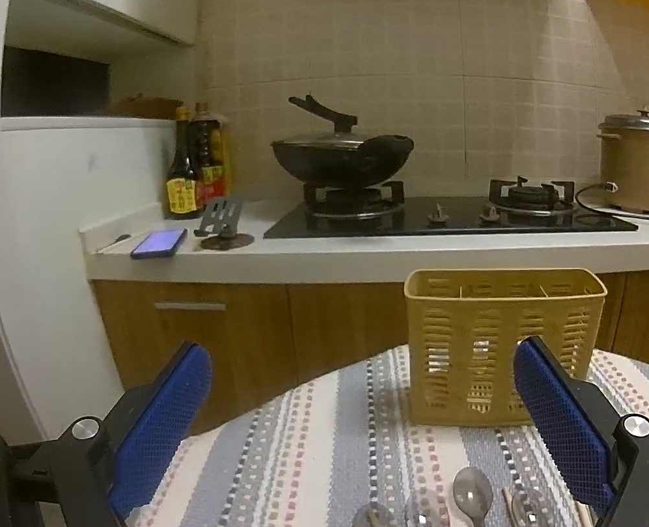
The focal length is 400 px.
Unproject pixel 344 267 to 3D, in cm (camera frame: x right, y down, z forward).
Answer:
(3.0, 0.5, 60.1)

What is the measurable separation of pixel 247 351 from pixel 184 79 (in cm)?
87.6

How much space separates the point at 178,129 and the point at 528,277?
0.842 metres

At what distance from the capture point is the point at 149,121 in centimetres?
86.6

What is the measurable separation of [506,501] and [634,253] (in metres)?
0.508

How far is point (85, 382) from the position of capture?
643 millimetres

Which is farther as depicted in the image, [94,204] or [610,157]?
[610,157]

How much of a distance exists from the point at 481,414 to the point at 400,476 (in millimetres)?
104

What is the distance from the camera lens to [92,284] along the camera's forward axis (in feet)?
2.246

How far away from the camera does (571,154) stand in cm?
102.8

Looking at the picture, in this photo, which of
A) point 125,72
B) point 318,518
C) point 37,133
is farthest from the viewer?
point 125,72

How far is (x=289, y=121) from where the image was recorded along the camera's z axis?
111.5cm

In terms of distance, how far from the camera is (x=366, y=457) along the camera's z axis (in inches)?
13.62

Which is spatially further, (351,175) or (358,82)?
(358,82)

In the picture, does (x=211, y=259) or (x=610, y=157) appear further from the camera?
(x=610, y=157)

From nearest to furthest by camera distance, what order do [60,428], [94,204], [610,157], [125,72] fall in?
[60,428], [94,204], [610,157], [125,72]

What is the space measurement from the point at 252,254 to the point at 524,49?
994 mm

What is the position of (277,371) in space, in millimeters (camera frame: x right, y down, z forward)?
(-85, 193, 693)

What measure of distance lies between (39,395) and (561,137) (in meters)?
1.428

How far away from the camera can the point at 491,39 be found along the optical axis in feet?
3.160

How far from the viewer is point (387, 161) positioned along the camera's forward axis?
2.550 feet

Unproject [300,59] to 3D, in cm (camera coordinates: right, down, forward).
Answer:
(-8.0, -58.9, 105.7)

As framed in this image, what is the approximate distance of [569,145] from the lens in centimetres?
102.1
